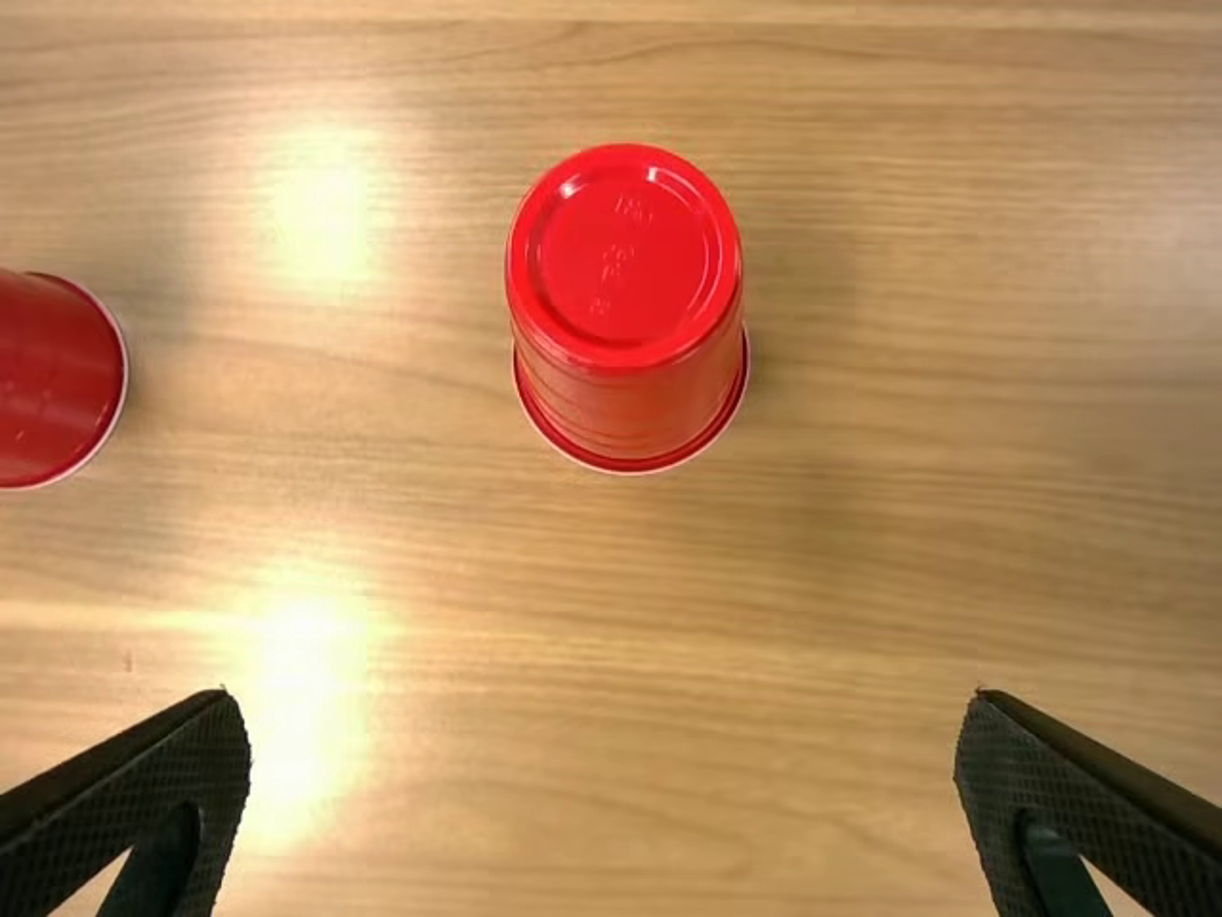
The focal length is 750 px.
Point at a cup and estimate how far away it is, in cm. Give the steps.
Position in the image: (625, 249)
Edges: (510, 318), (740, 300)
Apparent span = √((740 - 510)² + (318 - 300)²) = 231 px
Physical span ≈ 6.0 cm
Depth = focal length · physical span / apparent span = 750 · 6.0 / 231 = 19.5 cm
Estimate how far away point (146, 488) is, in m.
0.31
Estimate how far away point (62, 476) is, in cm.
31.4
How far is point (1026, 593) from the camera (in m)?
0.29
